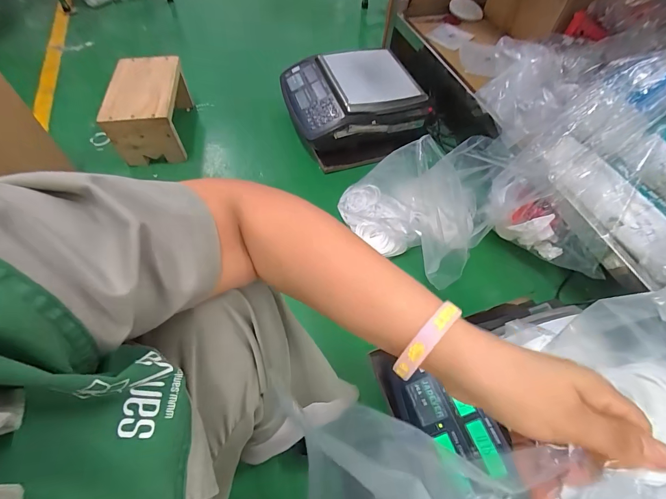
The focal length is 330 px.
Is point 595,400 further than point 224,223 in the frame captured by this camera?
No

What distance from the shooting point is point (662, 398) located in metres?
0.43

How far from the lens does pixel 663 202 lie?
0.57m

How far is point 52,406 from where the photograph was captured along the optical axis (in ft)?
0.54

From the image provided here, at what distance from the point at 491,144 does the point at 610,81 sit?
0.830ft

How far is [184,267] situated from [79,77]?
1465 mm

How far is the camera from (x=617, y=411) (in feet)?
0.59

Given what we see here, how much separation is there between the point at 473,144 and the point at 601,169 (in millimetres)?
249

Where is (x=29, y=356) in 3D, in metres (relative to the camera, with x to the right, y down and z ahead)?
(-0.126, 0.045, 0.135)

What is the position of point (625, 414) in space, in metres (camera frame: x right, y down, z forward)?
(0.160, 0.090, 0.179)

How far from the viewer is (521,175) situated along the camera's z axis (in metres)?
0.65

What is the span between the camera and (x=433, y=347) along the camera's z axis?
0.645 feet

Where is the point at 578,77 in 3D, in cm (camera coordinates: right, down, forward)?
(58.4, -41.0, 77.6)

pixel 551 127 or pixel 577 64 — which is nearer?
pixel 551 127

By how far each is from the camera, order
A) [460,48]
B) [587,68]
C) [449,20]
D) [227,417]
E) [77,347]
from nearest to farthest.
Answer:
1. [77,347]
2. [227,417]
3. [587,68]
4. [460,48]
5. [449,20]

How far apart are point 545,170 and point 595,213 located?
128 millimetres

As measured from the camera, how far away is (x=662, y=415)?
1.429 feet

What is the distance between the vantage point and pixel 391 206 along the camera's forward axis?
0.82m

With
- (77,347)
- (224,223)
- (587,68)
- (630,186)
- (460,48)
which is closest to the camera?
(77,347)

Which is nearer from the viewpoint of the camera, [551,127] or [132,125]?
[551,127]

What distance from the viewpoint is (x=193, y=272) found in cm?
21.7

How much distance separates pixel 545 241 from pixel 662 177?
8.80 inches

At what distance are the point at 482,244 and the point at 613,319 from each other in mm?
486
